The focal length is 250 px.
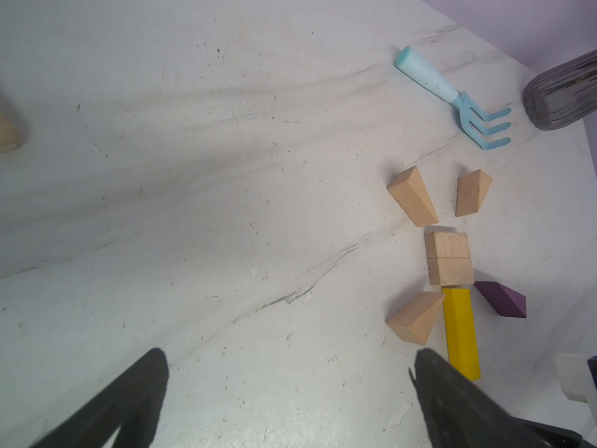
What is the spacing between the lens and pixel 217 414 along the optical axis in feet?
0.619

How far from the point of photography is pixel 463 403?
0.235ft

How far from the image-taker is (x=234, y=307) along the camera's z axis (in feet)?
0.678

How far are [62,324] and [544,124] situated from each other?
0.735 metres

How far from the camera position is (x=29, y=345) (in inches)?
6.05

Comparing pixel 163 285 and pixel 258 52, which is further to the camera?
pixel 258 52

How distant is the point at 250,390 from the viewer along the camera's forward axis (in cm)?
20.1

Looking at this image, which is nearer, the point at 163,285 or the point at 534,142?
the point at 163,285

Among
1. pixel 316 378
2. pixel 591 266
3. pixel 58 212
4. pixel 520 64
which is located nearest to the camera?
pixel 58 212

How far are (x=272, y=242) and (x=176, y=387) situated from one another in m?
0.124

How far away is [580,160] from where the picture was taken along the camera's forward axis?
53.4cm

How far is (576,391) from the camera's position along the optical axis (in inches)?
8.27

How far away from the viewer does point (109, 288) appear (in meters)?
0.175

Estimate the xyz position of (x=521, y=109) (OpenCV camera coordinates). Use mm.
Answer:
(413, -198, 472)

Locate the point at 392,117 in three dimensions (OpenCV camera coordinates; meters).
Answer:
(0.122, -0.130, 0.328)

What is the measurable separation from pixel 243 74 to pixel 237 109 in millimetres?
38

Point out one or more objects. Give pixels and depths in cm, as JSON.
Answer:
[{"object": "light-blue toy rake", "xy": [456, 98], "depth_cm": 37.1}, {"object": "purple wedge", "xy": [502, 298], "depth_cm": 32.1}]

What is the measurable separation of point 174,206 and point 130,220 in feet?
0.104
